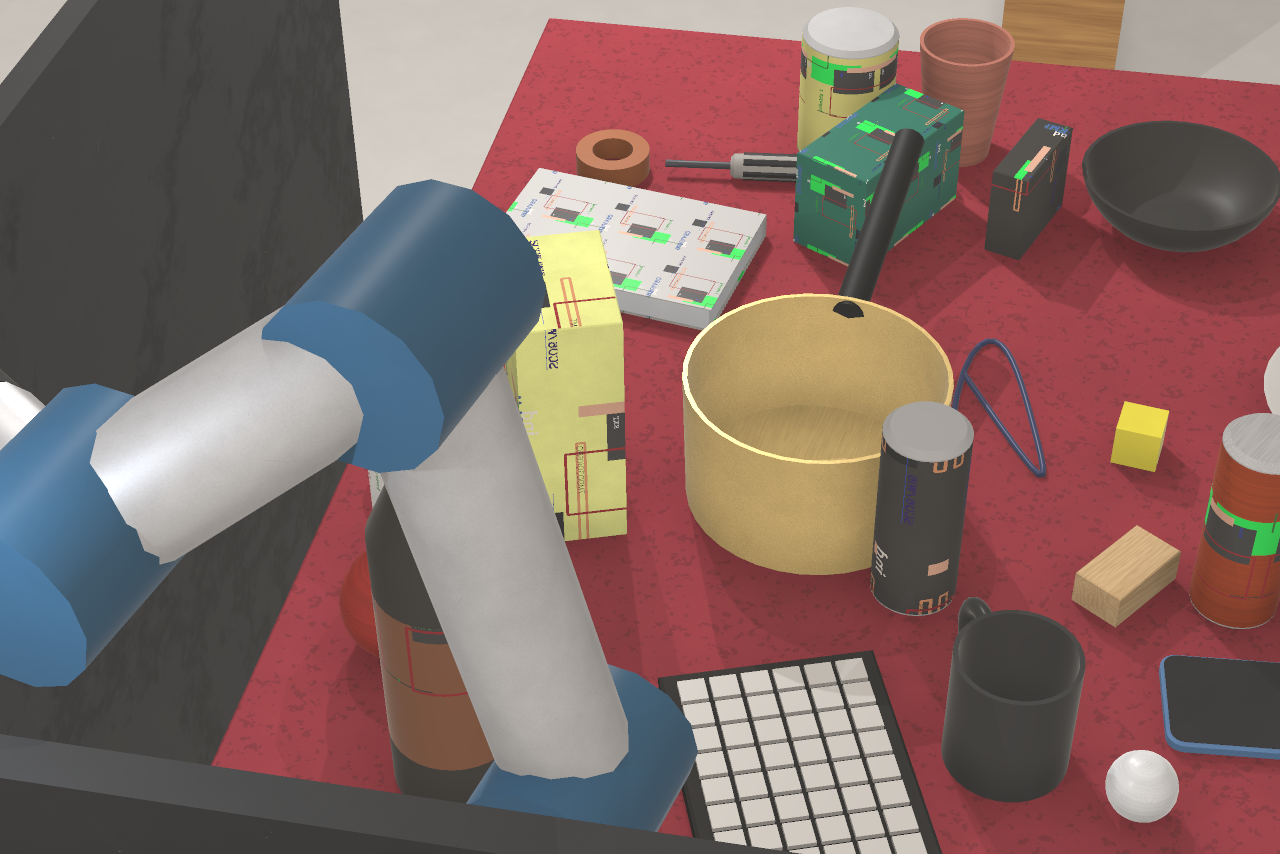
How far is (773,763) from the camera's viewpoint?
1226 millimetres

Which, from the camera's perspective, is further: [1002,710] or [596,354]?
[596,354]

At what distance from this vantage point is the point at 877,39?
1.650 metres

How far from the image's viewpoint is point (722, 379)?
144.2 cm

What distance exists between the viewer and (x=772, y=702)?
126.1cm

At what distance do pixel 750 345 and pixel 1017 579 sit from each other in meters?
0.235

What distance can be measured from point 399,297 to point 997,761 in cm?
51.7

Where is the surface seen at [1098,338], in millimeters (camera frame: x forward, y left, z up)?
(1546, -326, 63)

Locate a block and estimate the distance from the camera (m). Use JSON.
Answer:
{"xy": [1126, 575], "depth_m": 1.327}

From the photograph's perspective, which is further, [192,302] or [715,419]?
[192,302]

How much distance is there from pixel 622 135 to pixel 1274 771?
743 millimetres

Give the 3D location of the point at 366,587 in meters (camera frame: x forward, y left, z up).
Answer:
(1.273, 0.160, -0.094)

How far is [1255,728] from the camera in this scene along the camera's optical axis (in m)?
1.254

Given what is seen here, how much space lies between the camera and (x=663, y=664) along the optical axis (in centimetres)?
130.8

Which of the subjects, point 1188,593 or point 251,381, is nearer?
point 251,381

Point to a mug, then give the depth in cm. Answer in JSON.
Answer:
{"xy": [1003, 730], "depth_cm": 118.8}

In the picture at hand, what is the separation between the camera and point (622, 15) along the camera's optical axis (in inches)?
133.64

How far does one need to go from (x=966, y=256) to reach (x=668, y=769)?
2.282ft

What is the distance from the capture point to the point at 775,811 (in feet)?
3.948
